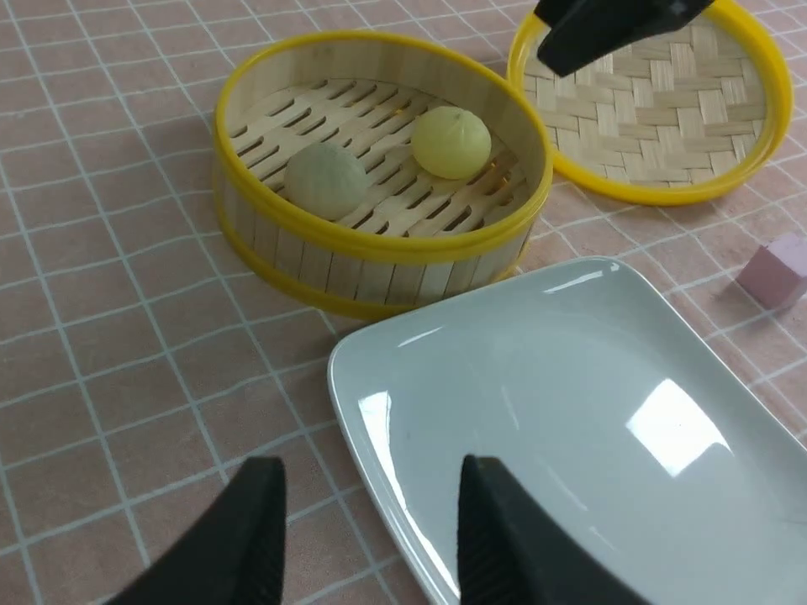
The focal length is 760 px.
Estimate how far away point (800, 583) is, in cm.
38.5
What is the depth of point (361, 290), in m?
0.435
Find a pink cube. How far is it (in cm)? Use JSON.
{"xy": [788, 263], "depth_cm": 49.6}
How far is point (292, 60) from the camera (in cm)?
53.8
